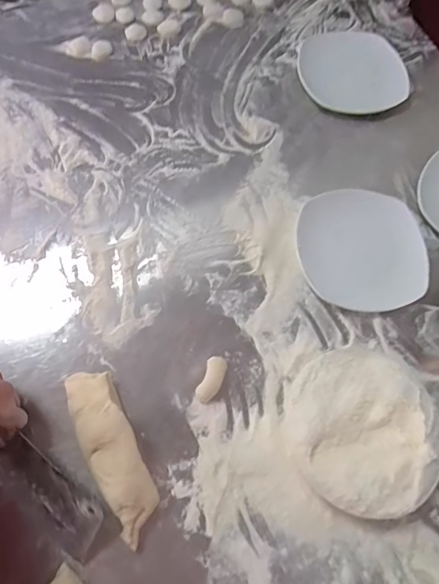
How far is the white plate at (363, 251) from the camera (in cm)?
60.8
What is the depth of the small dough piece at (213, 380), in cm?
54.2
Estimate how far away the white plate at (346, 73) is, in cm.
74.9
